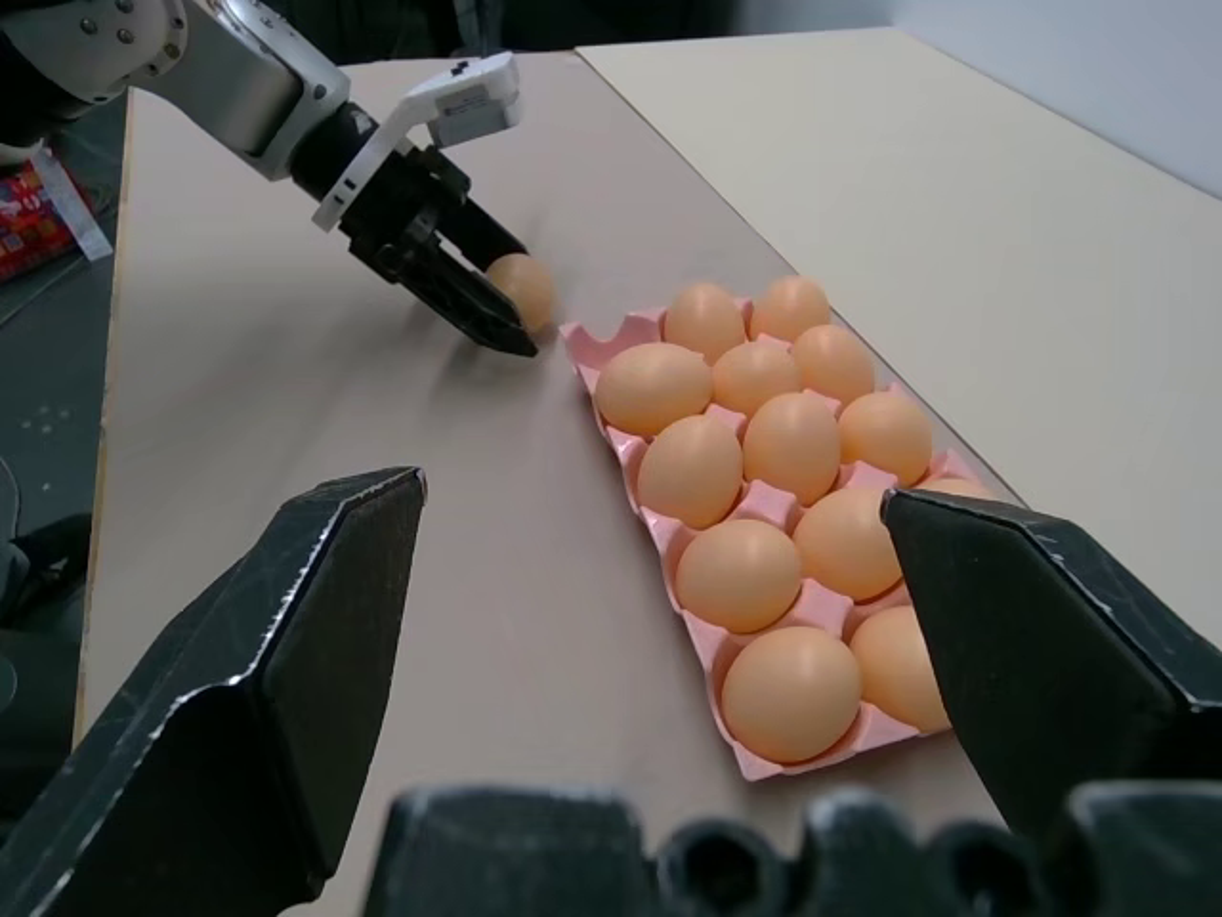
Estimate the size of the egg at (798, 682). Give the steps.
Actual size ≈ 4.4 cm
Edges: (752, 752), (830, 636)
Size in pixels = √((830 - 752)² + (752 - 636)²) = 140 px
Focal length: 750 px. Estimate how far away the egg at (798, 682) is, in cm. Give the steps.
Distance from the camera = focal length × actual size / size in pixels = 750 × 4.4 / 140 = 23.6 cm
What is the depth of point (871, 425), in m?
0.313
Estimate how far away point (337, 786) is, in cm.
6.9
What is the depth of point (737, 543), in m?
0.261
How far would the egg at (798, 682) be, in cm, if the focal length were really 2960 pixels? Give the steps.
Distance from the camera = focal length × actual size / size in pixels = 2960 × 4.4 / 140 = 93.0 cm
